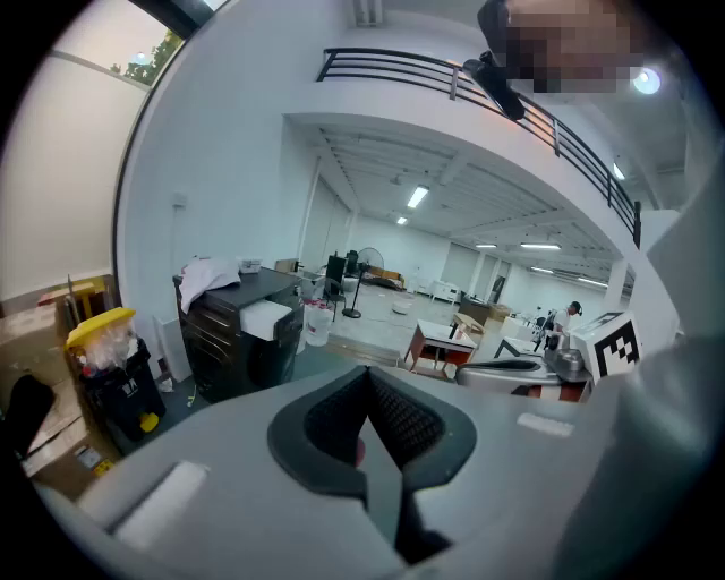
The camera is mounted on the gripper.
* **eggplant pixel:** Not found
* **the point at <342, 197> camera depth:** 4.33 m
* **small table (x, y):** <436, 341>
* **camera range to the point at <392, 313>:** 4.12 m
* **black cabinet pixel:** <244, 334>
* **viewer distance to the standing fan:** 3.33 m
